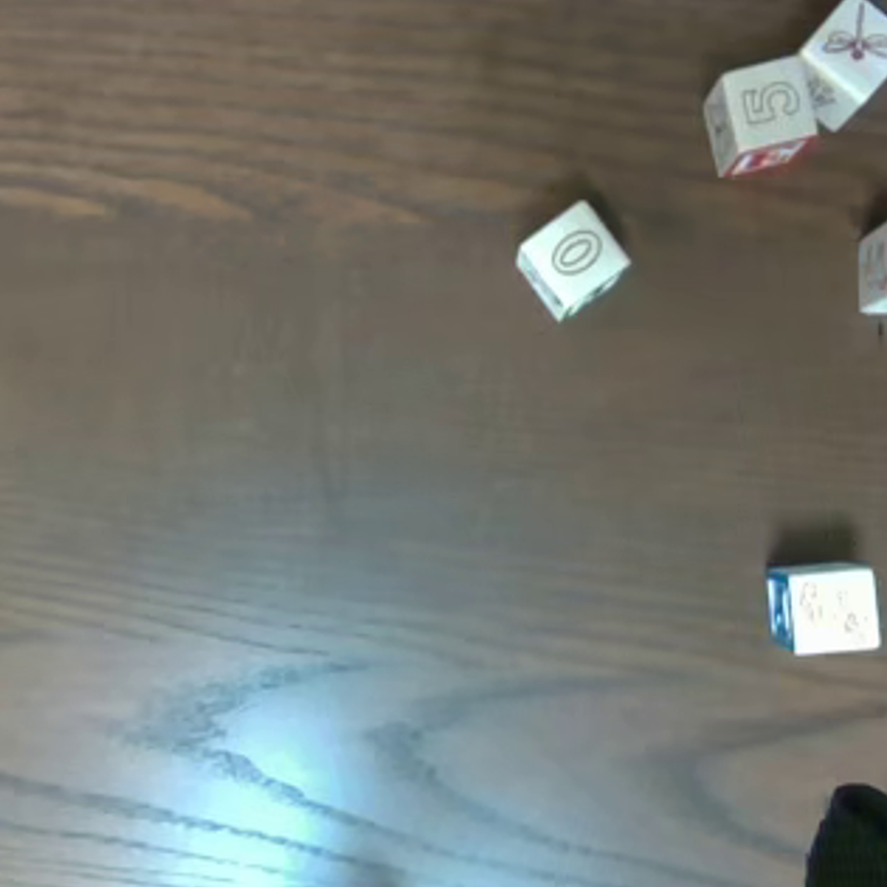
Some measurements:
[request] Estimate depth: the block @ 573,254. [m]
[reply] 0.341 m.
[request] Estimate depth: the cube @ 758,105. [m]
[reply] 0.333 m.
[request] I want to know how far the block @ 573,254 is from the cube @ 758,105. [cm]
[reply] 8.6 cm.
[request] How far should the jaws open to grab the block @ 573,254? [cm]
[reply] 3.5 cm.
